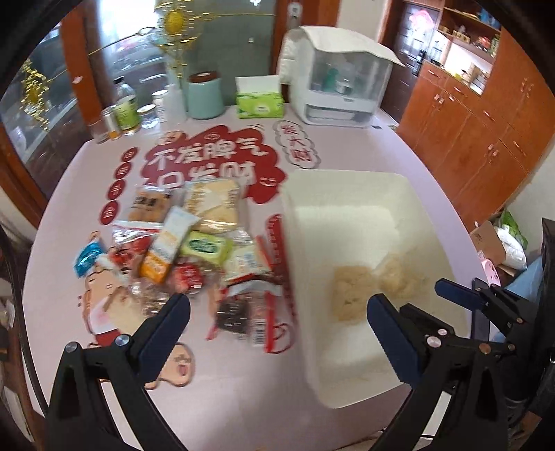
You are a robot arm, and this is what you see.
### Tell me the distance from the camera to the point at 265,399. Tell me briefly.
Somewhere near 8.6 inches.

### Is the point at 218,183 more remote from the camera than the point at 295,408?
Yes.

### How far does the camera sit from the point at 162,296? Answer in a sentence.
It's 9.8 inches away.

